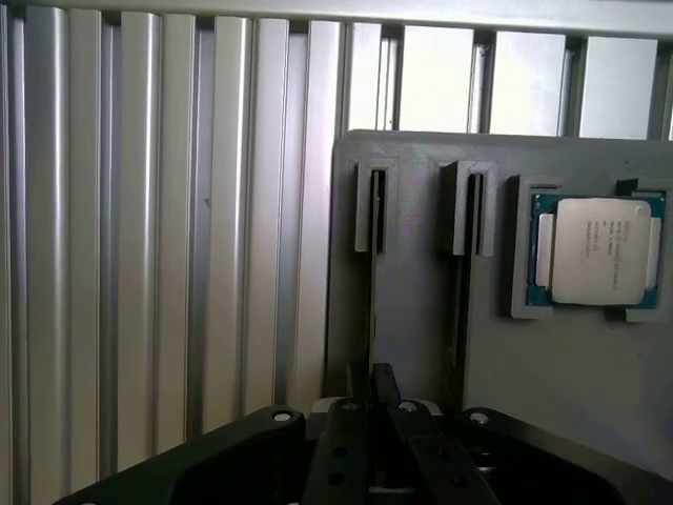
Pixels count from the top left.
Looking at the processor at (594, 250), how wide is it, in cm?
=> About 5.1 cm.
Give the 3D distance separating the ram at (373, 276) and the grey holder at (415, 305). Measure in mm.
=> They're about 25 mm apart.
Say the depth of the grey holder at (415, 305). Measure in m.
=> Roughly 0.179 m.
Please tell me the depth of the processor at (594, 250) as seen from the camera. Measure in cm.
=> I'd say 16.3 cm.
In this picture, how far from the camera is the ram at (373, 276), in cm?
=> That's 16.9 cm.
